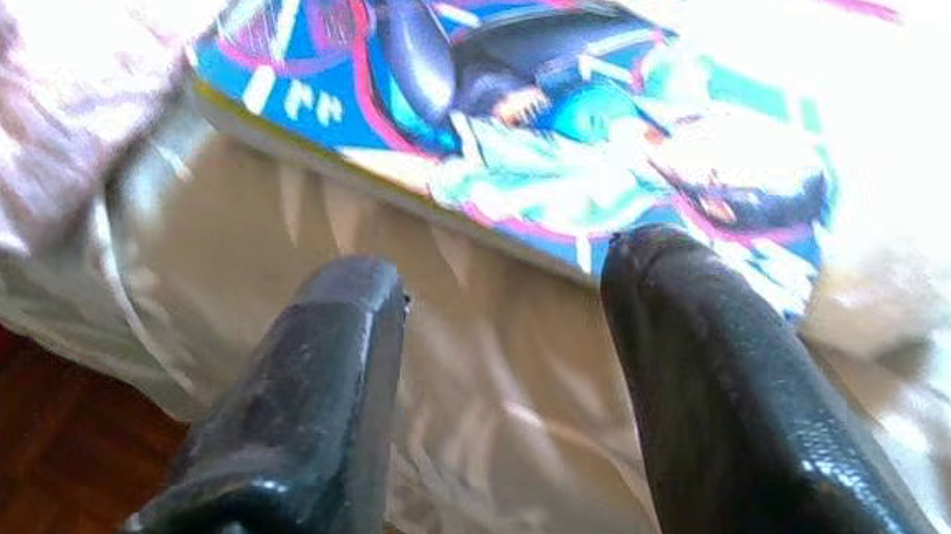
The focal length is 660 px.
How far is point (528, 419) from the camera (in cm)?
21.1
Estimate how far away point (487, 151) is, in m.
0.208
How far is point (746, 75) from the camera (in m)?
0.217
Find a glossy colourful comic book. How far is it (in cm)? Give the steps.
Position in the image: (533, 96)
Opposite edges: (208, 38), (828, 154)
Apparent size = sqrt((828 - 208)^2 + (154 - 38)^2) = 631 px
Actual size: about 20.7 cm
Distance = focal length * actual size / apparent size = 660 * 20.7 / 631 = 21.7 cm
